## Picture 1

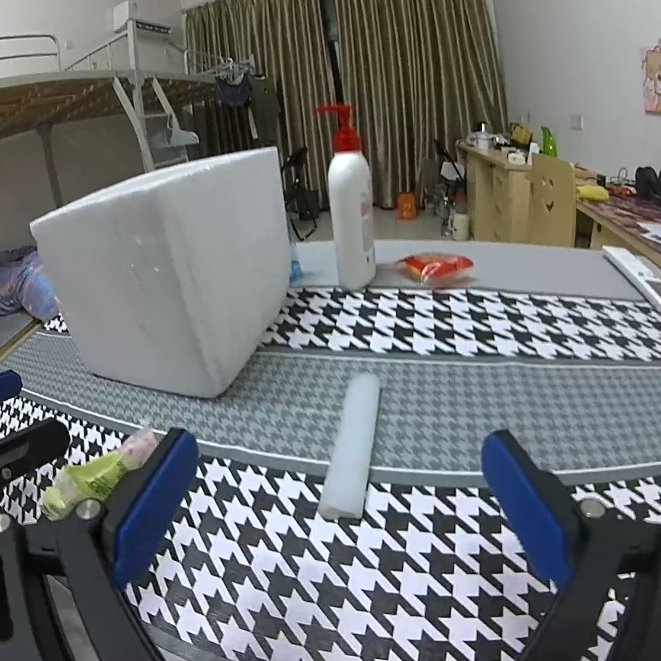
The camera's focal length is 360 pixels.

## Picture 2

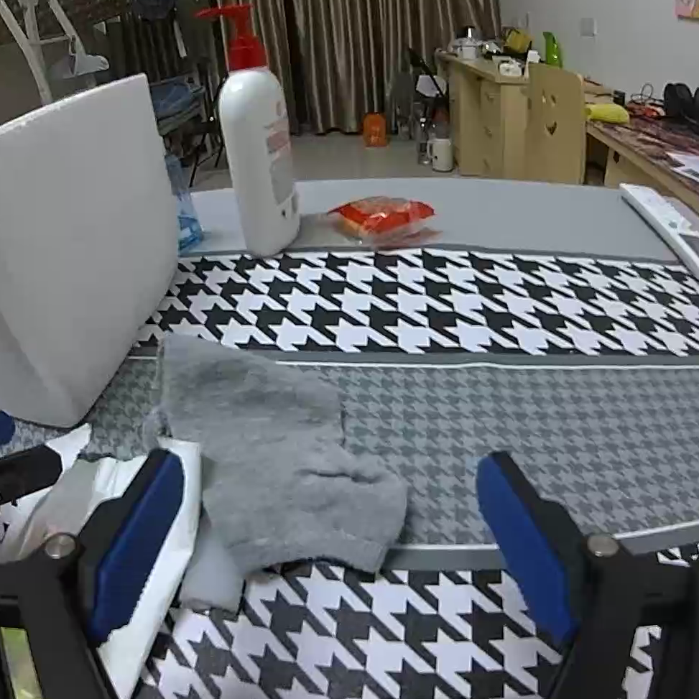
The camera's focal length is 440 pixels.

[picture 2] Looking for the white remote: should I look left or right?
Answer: right
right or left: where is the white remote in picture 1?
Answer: right
